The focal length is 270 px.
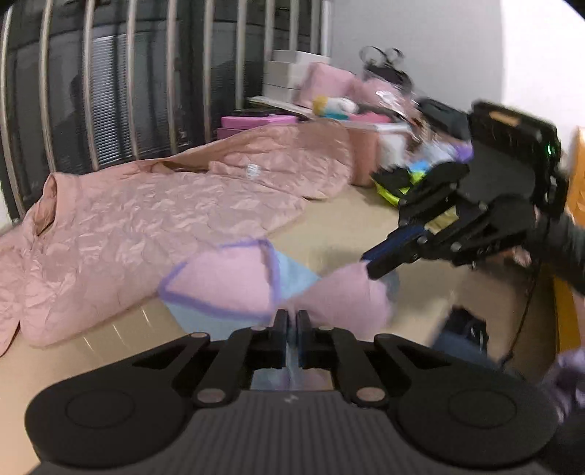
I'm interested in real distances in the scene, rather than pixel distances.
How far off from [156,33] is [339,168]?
0.76 meters

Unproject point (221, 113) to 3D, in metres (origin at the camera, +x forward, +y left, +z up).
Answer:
(0.868, 0.250, 0.481)

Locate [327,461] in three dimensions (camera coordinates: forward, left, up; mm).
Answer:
(38, -6, -38)

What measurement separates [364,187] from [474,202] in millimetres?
442

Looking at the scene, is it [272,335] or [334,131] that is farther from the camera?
[334,131]

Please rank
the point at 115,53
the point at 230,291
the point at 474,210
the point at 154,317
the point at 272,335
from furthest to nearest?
the point at 115,53 → the point at 230,291 → the point at 154,317 → the point at 474,210 → the point at 272,335

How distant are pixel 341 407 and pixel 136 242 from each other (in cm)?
42.2

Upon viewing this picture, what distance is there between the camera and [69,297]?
26.1 cm

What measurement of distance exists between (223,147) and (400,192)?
461mm

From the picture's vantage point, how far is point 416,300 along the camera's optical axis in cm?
29.9

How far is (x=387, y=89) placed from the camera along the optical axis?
0.76 metres

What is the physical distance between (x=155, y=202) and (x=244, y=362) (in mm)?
536

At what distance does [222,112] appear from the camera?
869 mm

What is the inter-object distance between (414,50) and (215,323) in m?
1.28

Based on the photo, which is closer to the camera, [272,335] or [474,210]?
[272,335]

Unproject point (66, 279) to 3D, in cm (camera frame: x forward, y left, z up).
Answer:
(28.8, 32.1, -4.3)

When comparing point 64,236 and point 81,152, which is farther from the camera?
point 81,152

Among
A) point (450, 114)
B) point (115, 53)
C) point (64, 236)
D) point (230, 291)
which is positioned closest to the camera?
point (230, 291)

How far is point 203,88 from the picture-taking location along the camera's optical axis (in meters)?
0.77

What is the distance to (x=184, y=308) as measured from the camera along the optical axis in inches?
11.02

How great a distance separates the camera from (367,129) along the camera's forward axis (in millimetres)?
562

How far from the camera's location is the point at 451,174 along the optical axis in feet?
0.75

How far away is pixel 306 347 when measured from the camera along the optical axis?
98 mm
